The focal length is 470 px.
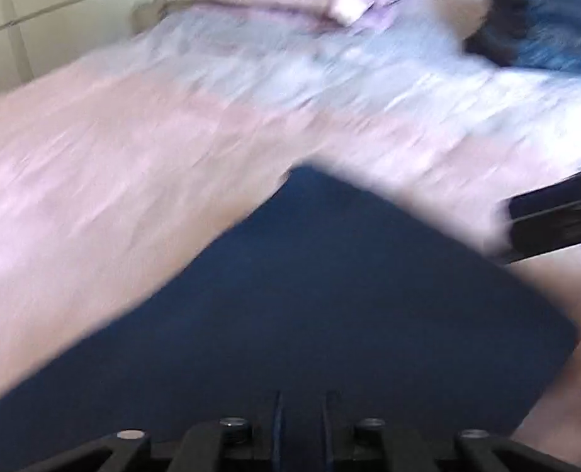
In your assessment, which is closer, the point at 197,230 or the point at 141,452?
the point at 141,452

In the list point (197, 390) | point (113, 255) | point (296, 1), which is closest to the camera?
point (197, 390)

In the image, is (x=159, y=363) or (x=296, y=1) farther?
(x=296, y=1)

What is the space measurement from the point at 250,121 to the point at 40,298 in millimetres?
356

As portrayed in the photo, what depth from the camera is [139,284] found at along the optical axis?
1.085ft

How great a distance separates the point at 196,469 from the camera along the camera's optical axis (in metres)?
0.08

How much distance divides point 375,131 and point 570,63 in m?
0.44

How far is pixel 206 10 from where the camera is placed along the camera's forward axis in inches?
47.47

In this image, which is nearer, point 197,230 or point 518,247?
point 518,247

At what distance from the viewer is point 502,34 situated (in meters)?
0.74

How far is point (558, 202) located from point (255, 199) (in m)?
0.25

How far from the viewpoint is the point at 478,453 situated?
7.7 centimetres

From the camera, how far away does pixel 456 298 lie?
0.23m

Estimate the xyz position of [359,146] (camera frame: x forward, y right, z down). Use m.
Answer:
(0.485, 0.072, -0.095)

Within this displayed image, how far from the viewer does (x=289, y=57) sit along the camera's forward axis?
32.94 inches

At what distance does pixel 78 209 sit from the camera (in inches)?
17.85

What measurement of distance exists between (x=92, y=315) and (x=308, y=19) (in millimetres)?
902

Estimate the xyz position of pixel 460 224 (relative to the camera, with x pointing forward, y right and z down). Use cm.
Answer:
(34.1, 12.9, -1.0)

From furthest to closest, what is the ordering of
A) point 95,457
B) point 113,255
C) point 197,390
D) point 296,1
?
point 296,1 → point 113,255 → point 197,390 → point 95,457

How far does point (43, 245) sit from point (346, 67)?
1.823 feet

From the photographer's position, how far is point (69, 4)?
1773 mm

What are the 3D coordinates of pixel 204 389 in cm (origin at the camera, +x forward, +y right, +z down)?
(20.0, -3.9, 6.8)

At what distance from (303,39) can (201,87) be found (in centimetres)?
30.5
